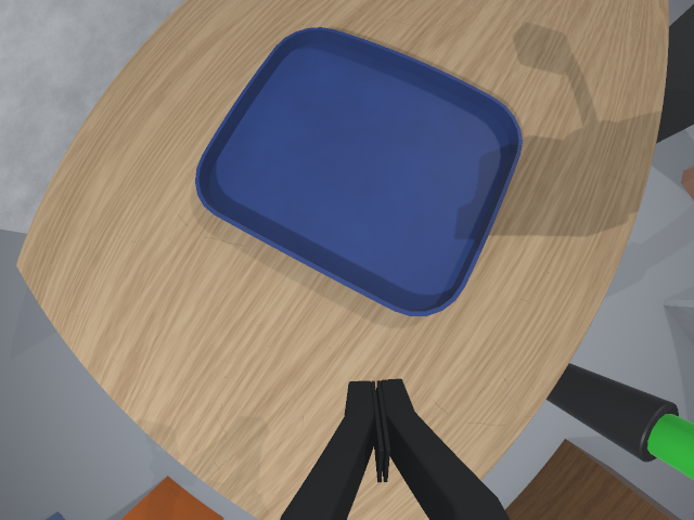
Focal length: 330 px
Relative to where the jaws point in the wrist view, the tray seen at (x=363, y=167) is 8.5 centimetres up.
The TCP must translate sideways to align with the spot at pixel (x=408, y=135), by 5.1 centimetres to the right.
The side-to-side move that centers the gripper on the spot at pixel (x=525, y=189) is 17.5 centimetres to the right.
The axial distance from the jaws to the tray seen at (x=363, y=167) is 21.2 centimetres.
